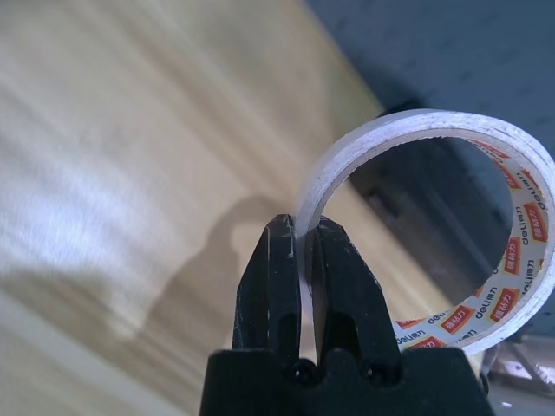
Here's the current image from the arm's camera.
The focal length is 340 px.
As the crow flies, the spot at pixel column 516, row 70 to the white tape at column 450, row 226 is 4.0 in.
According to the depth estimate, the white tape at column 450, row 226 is 9.1 in from the camera.
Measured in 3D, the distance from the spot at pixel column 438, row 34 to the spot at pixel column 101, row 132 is 7.8 in.
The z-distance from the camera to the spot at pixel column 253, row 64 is 8.1 in.
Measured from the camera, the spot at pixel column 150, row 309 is 5.7 in away.
